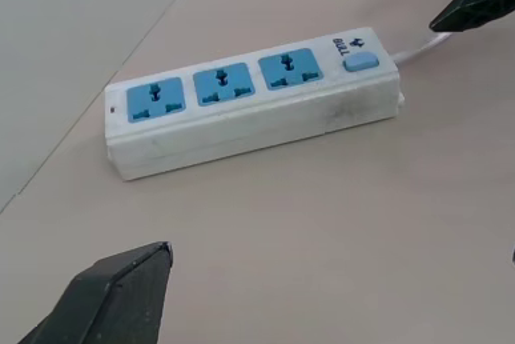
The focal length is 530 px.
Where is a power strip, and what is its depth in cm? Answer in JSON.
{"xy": [253, 100], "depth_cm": 30.4}
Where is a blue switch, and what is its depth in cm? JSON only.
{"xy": [362, 60], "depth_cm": 31.1}
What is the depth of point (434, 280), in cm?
25.7
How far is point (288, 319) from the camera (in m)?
0.251
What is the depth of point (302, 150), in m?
0.325
